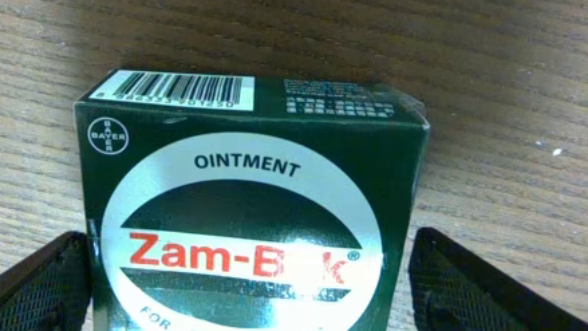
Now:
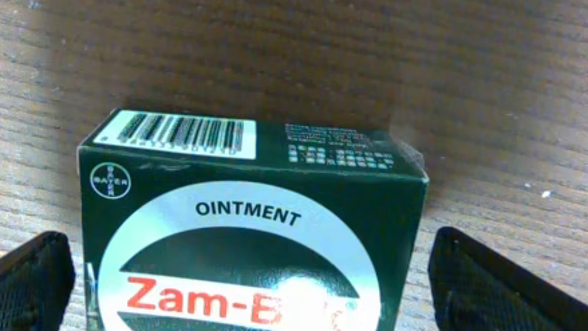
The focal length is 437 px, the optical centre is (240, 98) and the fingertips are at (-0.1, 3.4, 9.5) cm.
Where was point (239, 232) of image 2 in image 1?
[238, 185]
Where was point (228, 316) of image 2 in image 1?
[230, 270]
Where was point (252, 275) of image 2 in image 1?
[253, 227]
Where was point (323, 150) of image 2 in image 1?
[322, 101]
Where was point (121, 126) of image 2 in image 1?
[118, 83]
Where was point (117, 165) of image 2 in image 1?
[114, 120]
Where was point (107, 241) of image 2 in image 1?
[108, 198]
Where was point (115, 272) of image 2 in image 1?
[117, 229]
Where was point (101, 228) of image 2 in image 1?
[100, 184]
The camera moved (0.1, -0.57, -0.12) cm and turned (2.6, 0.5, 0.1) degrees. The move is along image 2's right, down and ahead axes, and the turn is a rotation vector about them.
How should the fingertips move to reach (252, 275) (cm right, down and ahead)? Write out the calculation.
Same point in image 1: (253, 227)
Lens distortion: small
Corrected for the turn = (253, 227) rotated by (-2.6, -0.5, -0.1) degrees = (250, 249)
Parallax in y = 249 - 275 = -26 px
Pixels from centre = 249 - 98 = 151 px
Depth = (focal length × move down - pixels from centre × move ahead) / parallax = (437 × (-0.57) - 151 × (-0.12)) / (-26) = (-249.09 - (-18.12)) / (-26) = -230.97 / (-26) = 8.9 cm
Right of the camera = (x - centre x) × depth / focal length = (252 - 240) × 8.9 / 437 = 0.2 cm
Down from the camera = (y - centre y) × depth / focal length = (275 - 98) × 8.9 / 437 = 3.6 cm
From the fingertips = (right, down, depth) - fingertips = (0.2, 3.6, 8.9) - (-0.1, 3.4, 9.5) = (0.3, 0.2, -0.6) cm
Would the fingertips close on that exact spot? yes
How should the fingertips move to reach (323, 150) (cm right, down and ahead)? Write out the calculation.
Same point in image 1: (322, 101)
Lens distortion: small
Corrected for the turn = (322, 101) rotated by (-2.6, -0.5, -0.1) degrees = (318, 121)
Parallax in y = 121 - 150 = -29 px
Pixels from centre = 121 - 98 = 23 px
Depth = (focal length × move down - pixels from centre × move ahead) / parallax = (437 × (-0.57) - 23 × (-0.12)) / (-29) = (-249.09 - (-2.76)) / (-29) = -246.33 / (-29) = 8.5 cm
Right of the camera = (x - centre x) × depth / focal length = (323 - 240) × 8.5 / 437 = 1.6 cm
Down from the camera = (y - centre y) × depth / focal length = (150 - 98) × 8.5 / 437 = 1.0 cm
From the fingertips = (right, down, depth) - fingertips = (1.6, 1.0, 8.5) - (-0.1, 3.4, 9.5) = (1.7, -2.4, -1.0) cm
Would the fingertips close on that exact spot? no
